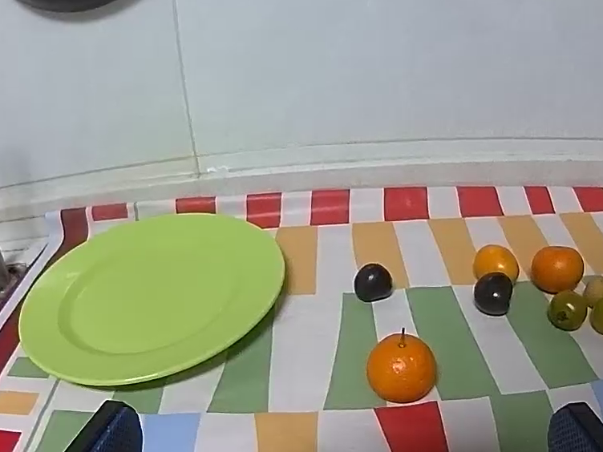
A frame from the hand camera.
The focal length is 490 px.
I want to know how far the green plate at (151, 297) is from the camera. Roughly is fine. ~0.37 m
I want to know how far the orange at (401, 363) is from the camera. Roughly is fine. ~0.27 m
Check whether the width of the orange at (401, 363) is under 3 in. yep
